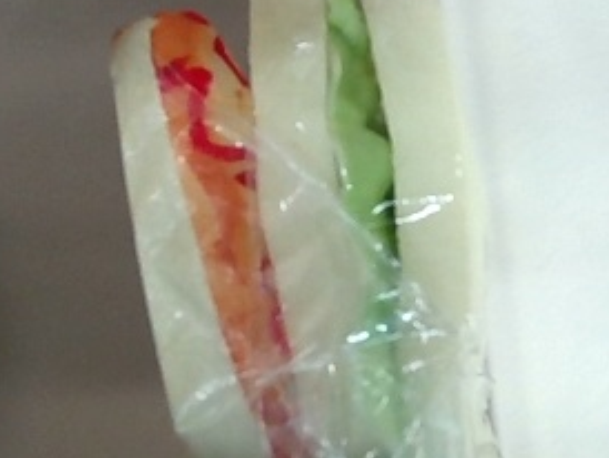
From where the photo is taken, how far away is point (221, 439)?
124mm

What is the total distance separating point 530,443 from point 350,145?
231 millimetres

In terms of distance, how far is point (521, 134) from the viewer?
27.8 centimetres

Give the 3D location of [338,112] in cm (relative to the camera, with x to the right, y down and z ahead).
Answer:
(0.5, -1.8, 13.1)

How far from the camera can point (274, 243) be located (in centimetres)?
12.7

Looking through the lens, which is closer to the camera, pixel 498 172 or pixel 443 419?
pixel 443 419

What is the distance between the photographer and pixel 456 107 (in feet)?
0.426

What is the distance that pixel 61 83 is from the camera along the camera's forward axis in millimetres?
302

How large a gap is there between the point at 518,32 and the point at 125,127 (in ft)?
0.554

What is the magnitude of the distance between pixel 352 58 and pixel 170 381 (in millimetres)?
55

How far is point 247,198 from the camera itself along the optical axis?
0.129 metres

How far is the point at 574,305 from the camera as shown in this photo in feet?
0.987

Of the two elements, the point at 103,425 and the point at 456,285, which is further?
the point at 103,425

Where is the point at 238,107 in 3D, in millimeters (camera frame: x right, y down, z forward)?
(-10, -19, 135)

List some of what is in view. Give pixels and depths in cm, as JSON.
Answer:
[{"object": "sandwich", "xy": [312, 276], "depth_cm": 12.5}]

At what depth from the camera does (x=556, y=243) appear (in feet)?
0.959

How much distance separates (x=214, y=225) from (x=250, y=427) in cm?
2.9
